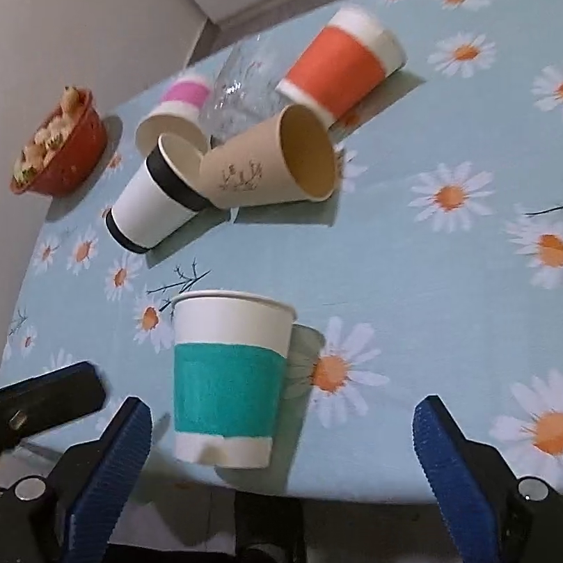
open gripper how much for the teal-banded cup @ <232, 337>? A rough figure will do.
6 cm
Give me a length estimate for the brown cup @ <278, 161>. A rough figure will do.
10 cm
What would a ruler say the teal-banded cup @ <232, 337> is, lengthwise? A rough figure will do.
9 cm
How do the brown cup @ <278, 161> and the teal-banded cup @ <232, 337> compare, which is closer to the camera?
the teal-banded cup
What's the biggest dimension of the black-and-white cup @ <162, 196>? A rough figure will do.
11 cm
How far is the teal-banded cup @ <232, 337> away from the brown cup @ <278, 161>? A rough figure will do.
12 cm
